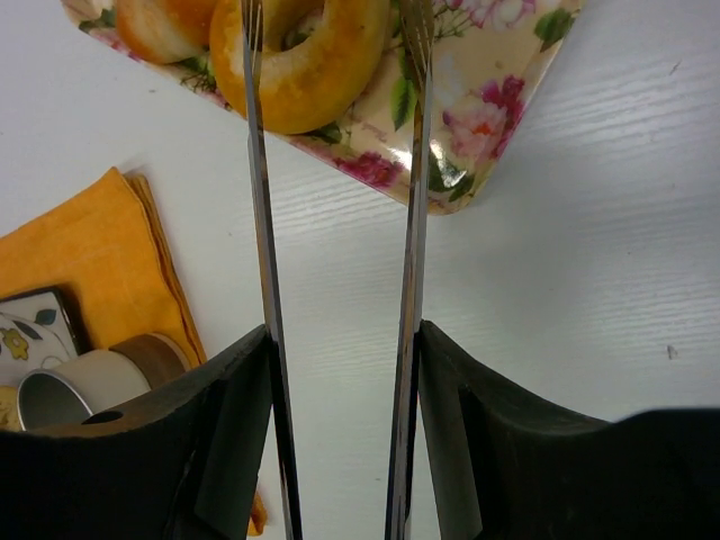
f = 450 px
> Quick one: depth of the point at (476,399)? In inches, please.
Roughly 3 inches from the viewpoint.
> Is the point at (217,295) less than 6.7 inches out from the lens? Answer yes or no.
No
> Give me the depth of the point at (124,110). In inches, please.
Roughly 12 inches from the viewpoint.
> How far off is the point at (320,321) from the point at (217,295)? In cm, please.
About 8 centimeters, straight-line.
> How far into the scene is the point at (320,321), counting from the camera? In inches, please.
It's about 11 inches away.
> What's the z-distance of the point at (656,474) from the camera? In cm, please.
3 centimeters from the camera.
